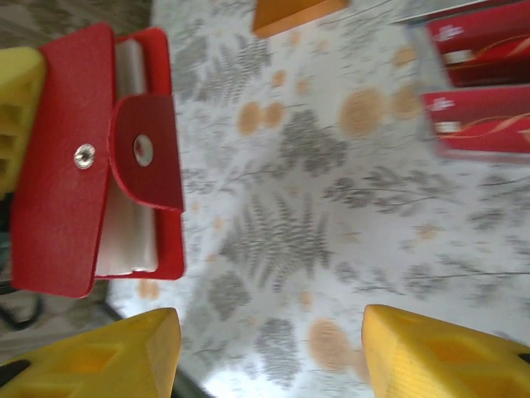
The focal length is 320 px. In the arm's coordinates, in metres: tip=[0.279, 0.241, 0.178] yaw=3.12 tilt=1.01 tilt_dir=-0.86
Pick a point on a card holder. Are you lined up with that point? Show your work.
Card holder: at (83, 174)
Where the gripper would land if lowered straight down: (457, 295)
Error right in the picture ~ -0.061 m
Error up in the picture ~ 0.051 m
Picture right, in the arm's axes = (cos(yaw), sin(yaw)) = (cos(3.12), sin(3.12)) = (-1.000, 0.022)
Picture up, in the arm's axes = (-sin(yaw), cos(yaw)) = (-0.022, -1.000)
Move = error right * picture right + error up * picture up = -0.061 * (-1.000, 0.022) + 0.051 * (-0.022, -1.000) = (0.060, -0.052) m
Target = tip + move = (0.279, 0.241) + (0.060, -0.052) = (0.339, 0.189) m
Length of the move = sqrt(0.060**2 + (-0.052)**2) = 0.079 m
Lined up (within 0.02 m)? 0.079 >= 0.02, so no
